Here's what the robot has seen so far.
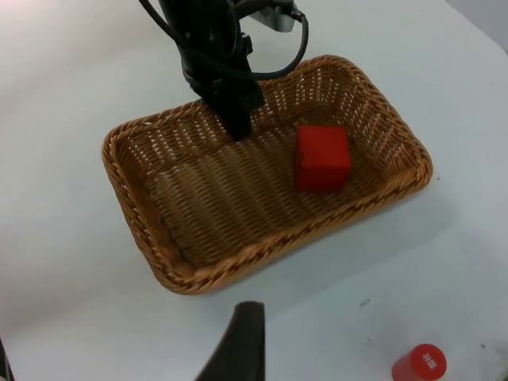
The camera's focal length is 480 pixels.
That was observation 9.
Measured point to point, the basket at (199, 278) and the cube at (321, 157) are 6.6 inches apart.
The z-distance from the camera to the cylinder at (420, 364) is 15.1 inches.
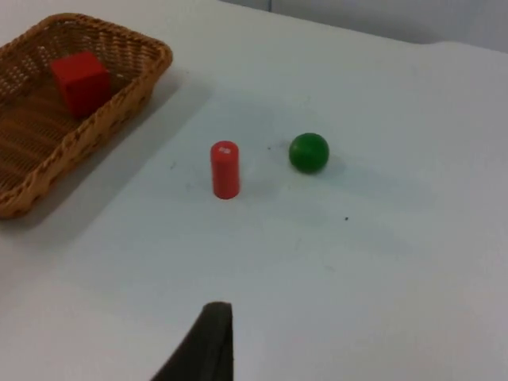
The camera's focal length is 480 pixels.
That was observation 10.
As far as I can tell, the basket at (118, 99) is 20.8 inches from the camera.
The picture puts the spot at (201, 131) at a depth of 23.0 inches.
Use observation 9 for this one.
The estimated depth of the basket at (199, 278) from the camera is 16.4 inches.
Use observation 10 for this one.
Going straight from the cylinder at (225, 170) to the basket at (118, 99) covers 6.0 inches.
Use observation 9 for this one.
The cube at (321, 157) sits 18.7 inches from the camera.
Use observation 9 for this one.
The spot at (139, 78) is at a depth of 23.9 inches.
